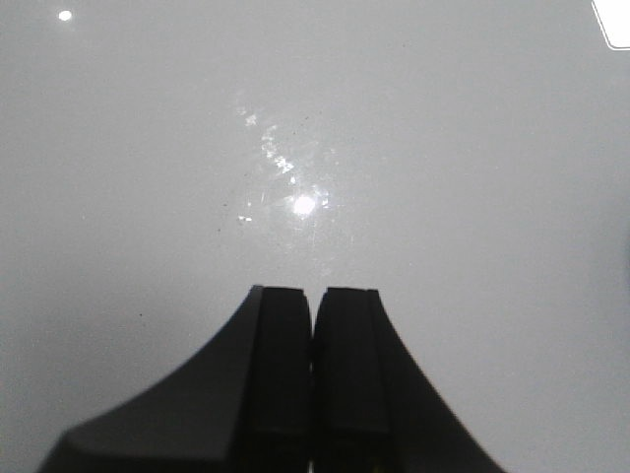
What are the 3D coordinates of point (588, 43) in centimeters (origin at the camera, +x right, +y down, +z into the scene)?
(23.2, -14.5, 41.5)

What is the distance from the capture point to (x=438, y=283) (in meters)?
0.319

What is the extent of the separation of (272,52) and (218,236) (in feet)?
0.605

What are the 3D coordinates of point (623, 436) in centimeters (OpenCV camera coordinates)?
(17.2, 12.4, 27.1)

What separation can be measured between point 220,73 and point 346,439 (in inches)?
15.54

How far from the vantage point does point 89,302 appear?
1.073 feet

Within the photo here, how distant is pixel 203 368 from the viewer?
82 mm

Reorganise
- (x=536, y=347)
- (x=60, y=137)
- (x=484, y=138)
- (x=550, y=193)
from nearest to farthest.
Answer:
(x=536, y=347)
(x=550, y=193)
(x=484, y=138)
(x=60, y=137)

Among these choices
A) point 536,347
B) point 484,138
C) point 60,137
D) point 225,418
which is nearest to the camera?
point 225,418

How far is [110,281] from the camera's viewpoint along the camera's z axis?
1.093 ft

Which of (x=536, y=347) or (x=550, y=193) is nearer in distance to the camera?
(x=536, y=347)

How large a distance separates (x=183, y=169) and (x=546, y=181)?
271mm

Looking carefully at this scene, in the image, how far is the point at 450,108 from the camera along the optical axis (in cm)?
39.0

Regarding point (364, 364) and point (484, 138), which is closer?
point (364, 364)

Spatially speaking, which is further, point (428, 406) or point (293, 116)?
point (293, 116)

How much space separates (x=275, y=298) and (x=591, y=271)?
28.2 centimetres

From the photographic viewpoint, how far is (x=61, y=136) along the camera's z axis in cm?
39.9

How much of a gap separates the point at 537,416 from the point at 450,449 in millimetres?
250

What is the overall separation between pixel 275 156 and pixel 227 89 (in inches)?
3.30

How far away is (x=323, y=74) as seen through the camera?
41.6cm

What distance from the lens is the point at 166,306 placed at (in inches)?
12.67

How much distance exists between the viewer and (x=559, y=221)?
33.6cm

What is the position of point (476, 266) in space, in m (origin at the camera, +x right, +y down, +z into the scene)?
(0.108, 0.035, 0.324)
